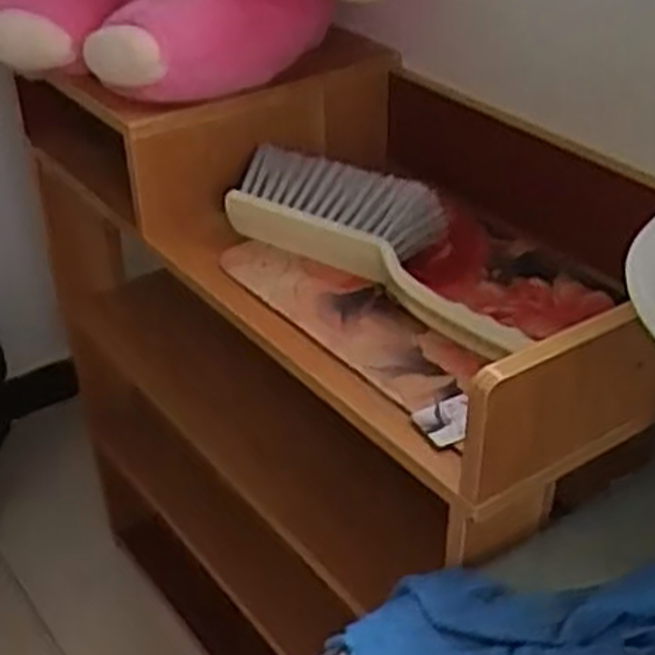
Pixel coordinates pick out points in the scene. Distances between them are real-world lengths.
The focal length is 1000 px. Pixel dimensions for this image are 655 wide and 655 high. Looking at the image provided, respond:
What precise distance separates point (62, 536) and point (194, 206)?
73.9 cm

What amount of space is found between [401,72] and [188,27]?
0.648 feet

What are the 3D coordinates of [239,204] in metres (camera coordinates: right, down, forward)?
(-0.064, -0.089, 0.738)

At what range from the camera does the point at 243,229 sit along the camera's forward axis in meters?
0.74

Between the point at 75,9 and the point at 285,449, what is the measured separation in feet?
1.35

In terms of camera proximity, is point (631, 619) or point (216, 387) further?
point (216, 387)

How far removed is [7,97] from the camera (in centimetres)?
113.5

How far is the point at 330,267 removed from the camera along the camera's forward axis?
0.71 m

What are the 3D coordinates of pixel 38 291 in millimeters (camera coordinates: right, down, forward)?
(-374, -47, 1316)

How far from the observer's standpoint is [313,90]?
2.596 ft

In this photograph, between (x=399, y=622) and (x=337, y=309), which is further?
(x=337, y=309)

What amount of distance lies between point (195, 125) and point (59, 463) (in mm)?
749

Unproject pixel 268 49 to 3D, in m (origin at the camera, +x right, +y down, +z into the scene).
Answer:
(-0.044, -0.209, 0.771)

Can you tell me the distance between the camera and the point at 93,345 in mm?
1017

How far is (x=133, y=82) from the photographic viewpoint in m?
0.74

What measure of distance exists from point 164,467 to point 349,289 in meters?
0.47

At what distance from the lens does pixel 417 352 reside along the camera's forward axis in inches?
24.19

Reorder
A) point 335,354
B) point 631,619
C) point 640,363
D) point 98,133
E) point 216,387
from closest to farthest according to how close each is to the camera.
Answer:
point 631,619 → point 640,363 → point 335,354 → point 98,133 → point 216,387

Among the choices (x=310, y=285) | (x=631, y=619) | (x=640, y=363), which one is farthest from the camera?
(x=310, y=285)

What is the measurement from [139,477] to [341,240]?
21.62 inches

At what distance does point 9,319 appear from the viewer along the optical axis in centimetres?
134.7

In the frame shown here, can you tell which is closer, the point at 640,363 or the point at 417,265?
the point at 640,363

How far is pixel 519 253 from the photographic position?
724 millimetres
